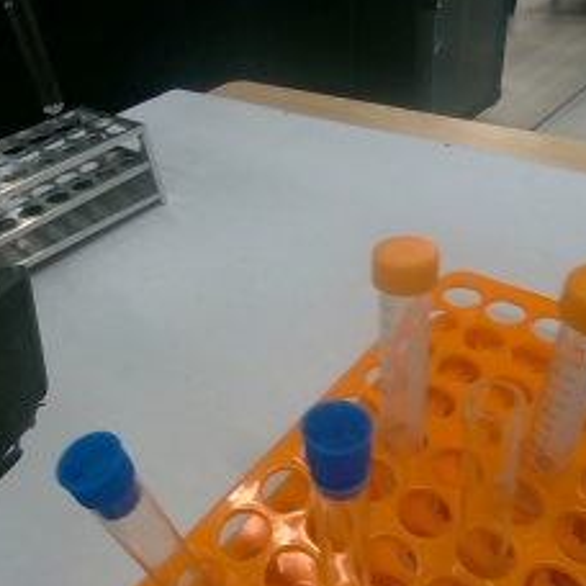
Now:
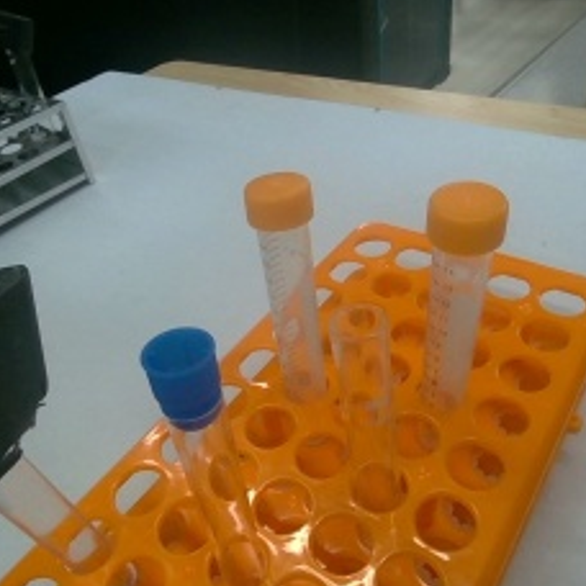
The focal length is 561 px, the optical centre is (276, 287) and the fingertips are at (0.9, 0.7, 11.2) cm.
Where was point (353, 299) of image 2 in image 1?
[446, 351]
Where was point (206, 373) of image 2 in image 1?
[363, 450]
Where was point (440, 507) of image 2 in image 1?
[539, 575]
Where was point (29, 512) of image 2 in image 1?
[143, 543]
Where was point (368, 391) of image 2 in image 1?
[495, 465]
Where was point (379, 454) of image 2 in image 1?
[493, 521]
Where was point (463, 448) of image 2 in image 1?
[568, 518]
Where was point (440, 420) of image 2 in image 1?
[544, 486]
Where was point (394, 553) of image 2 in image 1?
out of view
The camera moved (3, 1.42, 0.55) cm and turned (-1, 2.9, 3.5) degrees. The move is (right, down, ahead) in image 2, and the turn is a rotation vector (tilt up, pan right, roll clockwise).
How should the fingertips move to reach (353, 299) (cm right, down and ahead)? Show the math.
Match in image 1: (446, 351)
Lens distortion: small
Corrected for the turn = (446, 351) rotated by (1, -2.9, -3.5) degrees = (418, 331)
Parallax in x = 418 - 353 = 65 px
Pixels from centre = 418 - 276 = 142 px
Depth = (focal length * move right - pixels from centre * move ahead) / parallax = (561 * 3 - 142 * 0.55) / 65 = (1683 - 78.1) / 65 = 1604.9 / 65 = 24.7 cm
Right of the camera = (x - centre x) * depth / focal length = (353 - 276) * 24.7 / 561 = 3.4 cm
Down from the camera = (y - centre y) * depth / focal length = (299 - 287) * 24.7 / 561 = 0.5 cm
Offset = (right, down, depth) - fingertips = (3.4, 0.5, 24.7) - (0.9, 0.7, 11.2) = (2.5, -0.2, 13.5) cm
Would closing now pinch that exact spot? no
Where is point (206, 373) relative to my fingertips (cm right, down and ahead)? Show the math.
Match in image 1: (363, 450)
Lens distortion: small
Corrected for the turn = (363, 450) rotated by (1, -2.9, -3.5) degrees = (343, 434)
Parallax in x = 343 - 206 = 137 px
Pixels from centre = 343 - 276 = 67 px
Depth = (focal length * move right - pixels from centre * move ahead) / parallax = (561 * 3 - 67 * 0.55) / 137 = (1683 - 36.85) / 137 = 1646.15 / 137 = 12.0 cm
Right of the camera = (x - centre x) * depth / focal length = (206 - 276) * 12.0 / 561 = -1.5 cm
Down from the camera = (y - centre y) * depth / focal length = (373 - 287) * 12.0 / 561 = 1.8 cm
Offset = (right, down, depth) - fingertips = (-1.5, 1.8, 12.0) - (0.9, 0.7, 11.2) = (-2.4, 1.1, 0.8) cm
Would closing now pinch that exact spot? maybe
